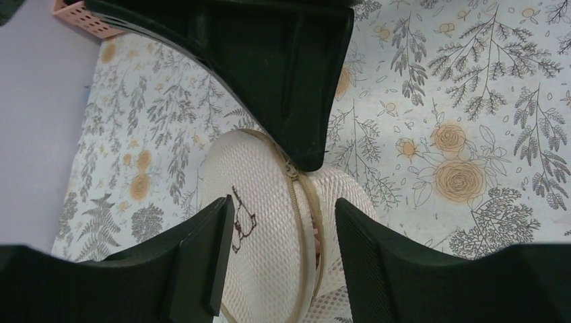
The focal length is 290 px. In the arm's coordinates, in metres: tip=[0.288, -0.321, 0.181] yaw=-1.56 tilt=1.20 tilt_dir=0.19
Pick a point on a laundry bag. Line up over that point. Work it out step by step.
Laundry bag: pixel (284, 286)
Where the gripper would land: (289, 203)
Gap right in the picture ≈ -0.008 m
Gap up in the picture ≈ -0.044 m
Picture right, in the arm's axes = (cos(yaw), sin(yaw)) = (cos(-1.56), sin(-1.56)) = (0.011, -1.000)
Picture up, in the arm's axes = (-sin(yaw), cos(yaw)) = (1.000, 0.011)
Move = gap right · picture right + gap up · picture up = -0.008 · (0.011, -1.000) + (-0.044) · (1.000, 0.011) = (-0.044, 0.008) m
Goal = tip + move = (0.288, -0.321) + (-0.044, 0.008) = (0.244, -0.313) m
Length of the move = √((-0.044)² + 0.008²) = 0.045 m
Lined up before moving (within 0.02 m)? 0.045 ≥ 0.02, so no
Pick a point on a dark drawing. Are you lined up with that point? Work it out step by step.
Dark drawing: pixel (546, 120)
Where the gripper would land: (289, 203)
Gap right in the picture ≈ 0.173 m
Gap up in the picture ≈ 0.082 m
Picture right, in the arm's axes = (cos(yaw), sin(yaw)) = (cos(-1.56), sin(-1.56)) = (0.011, -1.000)
Picture up, in the arm's axes = (-sin(yaw), cos(yaw)) = (1.000, 0.011)
Move = gap right · picture right + gap up · picture up = 0.173 · (0.011, -1.000) + 0.082 · (1.000, 0.011) = (0.084, -0.172) m
Goal = tip + move = (0.288, -0.321) + (0.084, -0.172) = (0.372, -0.493) m
Length of the move = √(0.084² + (-0.172)²) = 0.191 m
Lined up (within 0.02 m)? 0.191 ≥ 0.02, so no
